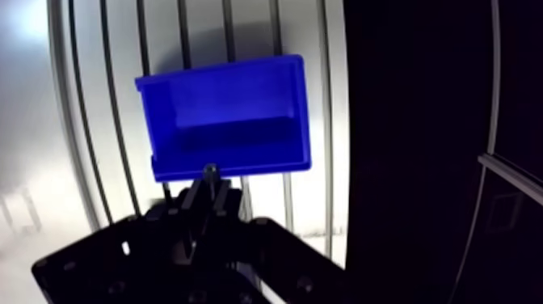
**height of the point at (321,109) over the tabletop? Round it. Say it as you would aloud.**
zero centimetres

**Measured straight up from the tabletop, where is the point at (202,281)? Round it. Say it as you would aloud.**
twenty-seven centimetres

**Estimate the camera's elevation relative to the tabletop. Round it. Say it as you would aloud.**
thirty-four centimetres

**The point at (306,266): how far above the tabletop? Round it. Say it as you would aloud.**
twenty-five centimetres

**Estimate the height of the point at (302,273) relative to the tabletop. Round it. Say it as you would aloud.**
twenty-five centimetres

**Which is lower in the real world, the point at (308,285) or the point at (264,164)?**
the point at (264,164)

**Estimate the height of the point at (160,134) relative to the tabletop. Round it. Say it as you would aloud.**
two centimetres

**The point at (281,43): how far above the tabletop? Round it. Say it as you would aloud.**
zero centimetres

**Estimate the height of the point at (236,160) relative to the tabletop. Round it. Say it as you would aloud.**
five centimetres

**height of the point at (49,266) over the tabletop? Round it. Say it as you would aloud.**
twenty-six centimetres

